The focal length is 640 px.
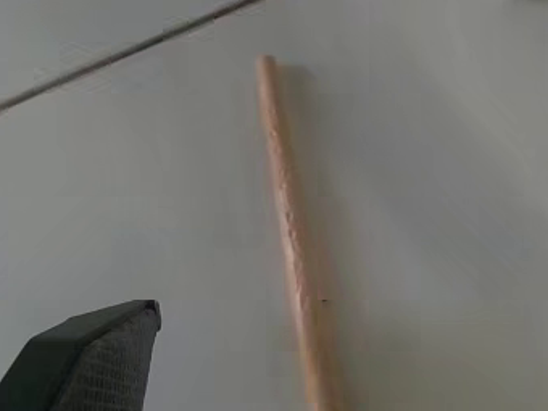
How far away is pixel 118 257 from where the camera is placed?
13.4 centimetres

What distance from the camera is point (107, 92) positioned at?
0.15m

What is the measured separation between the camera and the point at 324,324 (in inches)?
5.11

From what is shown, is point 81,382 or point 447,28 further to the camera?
point 447,28

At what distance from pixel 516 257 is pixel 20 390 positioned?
10.5cm

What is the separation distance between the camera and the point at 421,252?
0.14m

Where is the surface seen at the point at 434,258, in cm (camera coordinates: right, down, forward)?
(3.5, 1.2, 13.5)

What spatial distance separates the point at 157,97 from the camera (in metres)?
0.14

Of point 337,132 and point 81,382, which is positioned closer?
point 81,382

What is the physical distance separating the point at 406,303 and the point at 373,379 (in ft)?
0.06

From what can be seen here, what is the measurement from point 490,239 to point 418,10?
0.06 metres

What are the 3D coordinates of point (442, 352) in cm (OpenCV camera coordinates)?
(3.5, 3.1, 12.9)

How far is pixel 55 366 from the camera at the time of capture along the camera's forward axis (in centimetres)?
7.2

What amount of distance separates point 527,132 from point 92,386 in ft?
0.37

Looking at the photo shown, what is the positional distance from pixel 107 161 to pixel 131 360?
62mm

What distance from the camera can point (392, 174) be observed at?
14.1 cm

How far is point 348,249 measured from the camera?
135 mm

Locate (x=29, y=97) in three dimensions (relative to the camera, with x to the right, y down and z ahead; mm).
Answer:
(-53, -23, 145)

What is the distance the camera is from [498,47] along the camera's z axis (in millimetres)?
151

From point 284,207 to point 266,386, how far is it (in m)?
0.04

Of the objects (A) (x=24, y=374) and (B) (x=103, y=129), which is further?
(B) (x=103, y=129)
